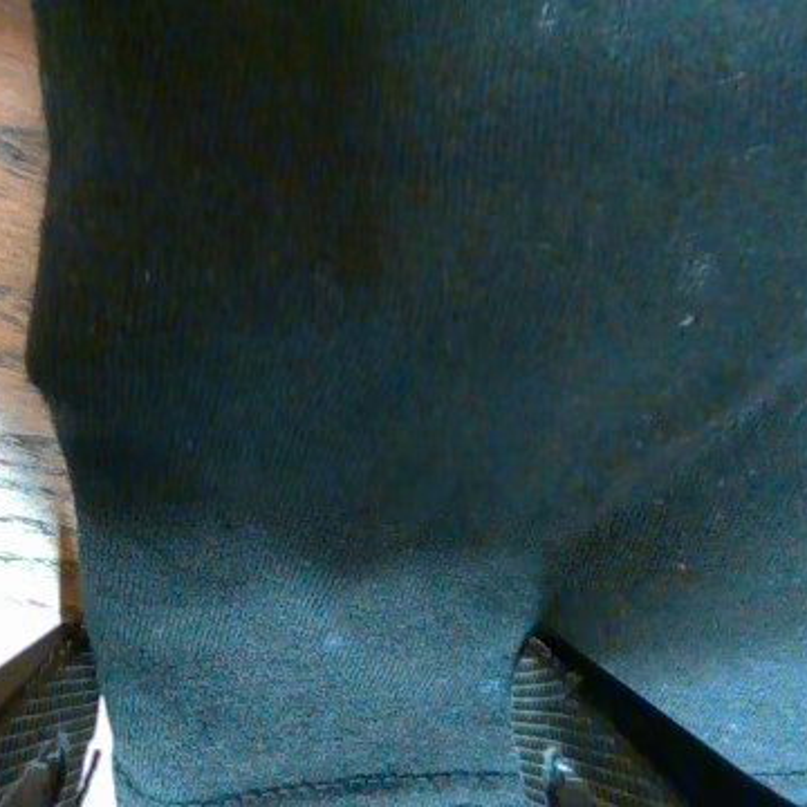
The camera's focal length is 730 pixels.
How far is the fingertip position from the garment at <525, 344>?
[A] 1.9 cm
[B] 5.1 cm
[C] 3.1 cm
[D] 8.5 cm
B
